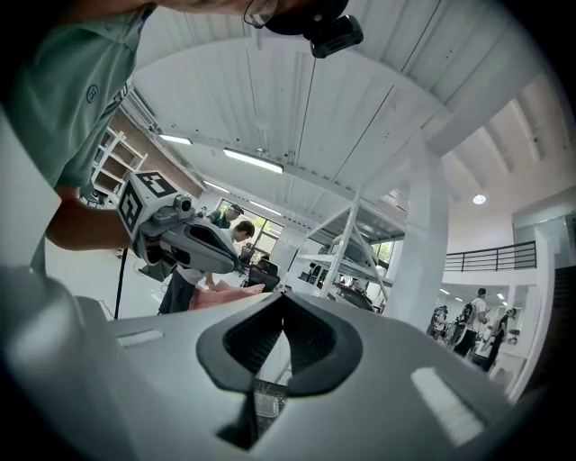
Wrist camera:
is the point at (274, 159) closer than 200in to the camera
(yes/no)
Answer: Yes.
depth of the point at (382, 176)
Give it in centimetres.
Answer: Roughly 152.3cm.
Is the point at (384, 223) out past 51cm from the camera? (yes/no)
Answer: Yes.
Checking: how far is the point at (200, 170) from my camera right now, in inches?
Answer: Roughly 185.7in.
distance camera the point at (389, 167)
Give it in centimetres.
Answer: Roughly 141.9cm.
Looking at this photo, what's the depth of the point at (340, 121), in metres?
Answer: Roughly 1.306m.
